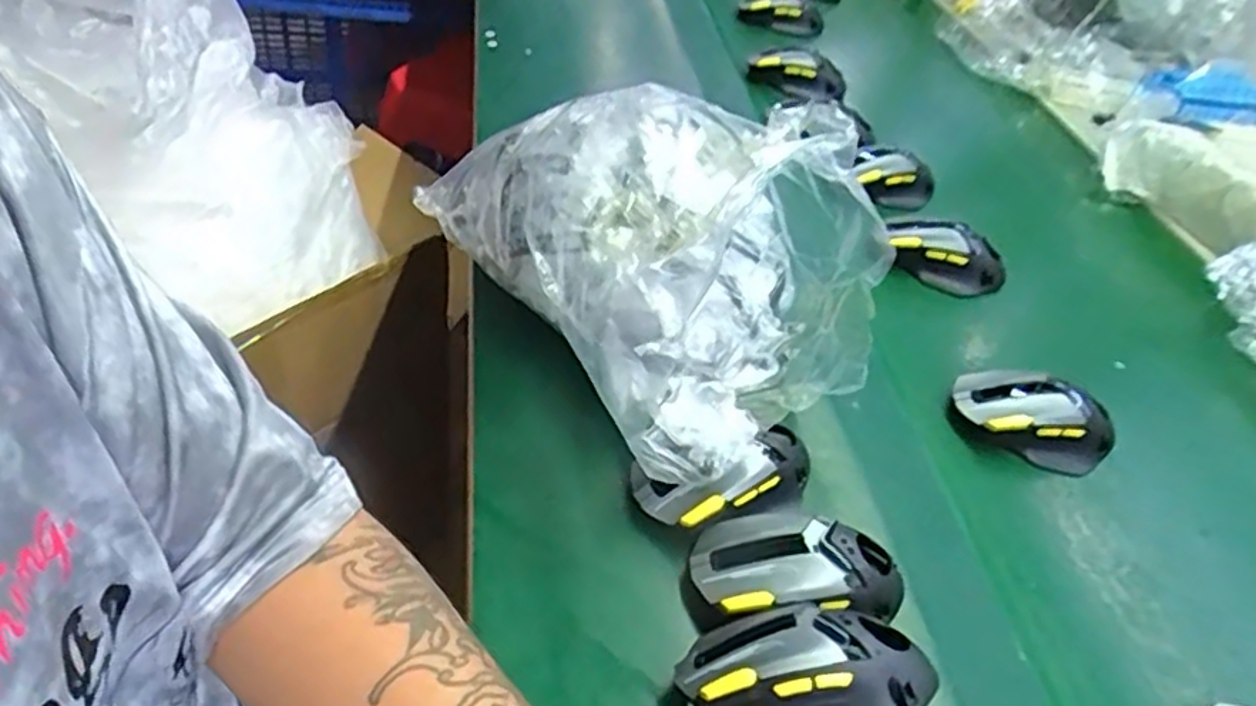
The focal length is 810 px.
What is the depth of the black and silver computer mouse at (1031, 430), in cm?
56.7
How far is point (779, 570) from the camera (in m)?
0.43
